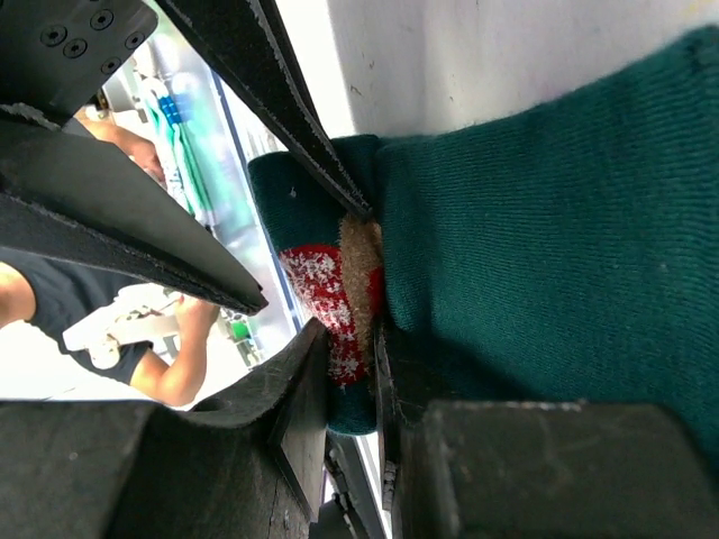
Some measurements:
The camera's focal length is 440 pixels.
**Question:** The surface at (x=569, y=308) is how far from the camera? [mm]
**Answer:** It's about 80 mm away.

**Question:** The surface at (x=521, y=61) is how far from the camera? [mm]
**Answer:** It's about 79 mm away.

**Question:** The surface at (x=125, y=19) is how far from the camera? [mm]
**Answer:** It's about 117 mm away.

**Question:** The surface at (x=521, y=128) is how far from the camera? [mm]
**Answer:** It's about 80 mm away.

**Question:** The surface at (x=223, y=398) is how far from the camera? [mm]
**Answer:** It's about 79 mm away.

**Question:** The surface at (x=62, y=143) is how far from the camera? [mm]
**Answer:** It's about 106 mm away.

